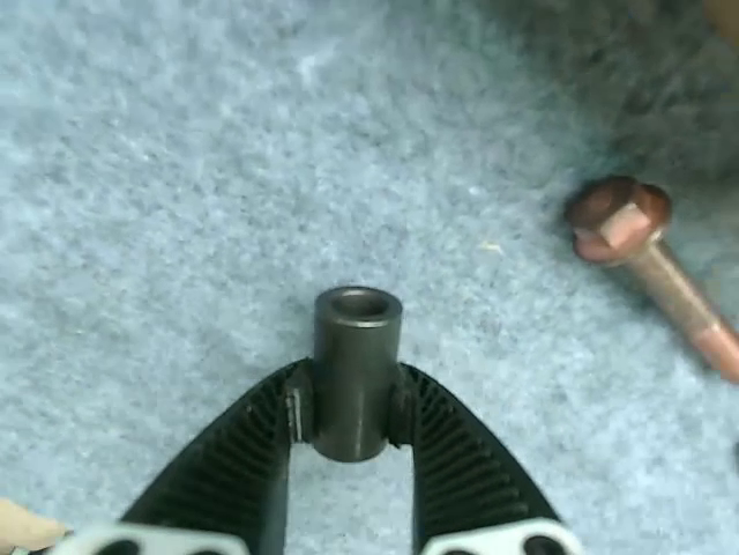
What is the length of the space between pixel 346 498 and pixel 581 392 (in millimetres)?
79

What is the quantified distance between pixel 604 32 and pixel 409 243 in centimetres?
5.6

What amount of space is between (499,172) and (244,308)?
2.66 inches

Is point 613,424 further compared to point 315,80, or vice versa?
point 613,424

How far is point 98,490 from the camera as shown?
16.0 centimetres

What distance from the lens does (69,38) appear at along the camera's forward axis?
9.6 centimetres

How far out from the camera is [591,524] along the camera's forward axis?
0.570 ft

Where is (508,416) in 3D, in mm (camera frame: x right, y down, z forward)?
(36, 39, 148)

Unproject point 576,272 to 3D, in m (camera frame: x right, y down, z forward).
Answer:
(0.046, -0.001, 0.124)

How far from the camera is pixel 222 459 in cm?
9.0

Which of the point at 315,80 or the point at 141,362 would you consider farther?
the point at 141,362

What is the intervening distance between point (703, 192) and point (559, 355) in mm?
51

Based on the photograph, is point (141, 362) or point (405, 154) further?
point (141, 362)

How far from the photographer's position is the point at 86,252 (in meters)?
0.118

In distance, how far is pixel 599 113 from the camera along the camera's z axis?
0.105 metres

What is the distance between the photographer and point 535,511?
80 millimetres

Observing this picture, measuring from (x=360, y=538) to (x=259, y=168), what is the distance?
0.130 m

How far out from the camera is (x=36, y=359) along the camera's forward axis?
0.134 metres

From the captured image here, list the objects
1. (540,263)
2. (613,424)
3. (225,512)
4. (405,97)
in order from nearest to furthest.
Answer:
1. (225,512)
2. (405,97)
3. (540,263)
4. (613,424)

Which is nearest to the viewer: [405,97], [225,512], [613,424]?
[225,512]

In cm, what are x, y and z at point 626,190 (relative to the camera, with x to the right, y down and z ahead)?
(4.8, -1.7, 10.3)

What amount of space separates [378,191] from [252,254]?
33 millimetres

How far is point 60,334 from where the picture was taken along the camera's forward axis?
0.130 metres
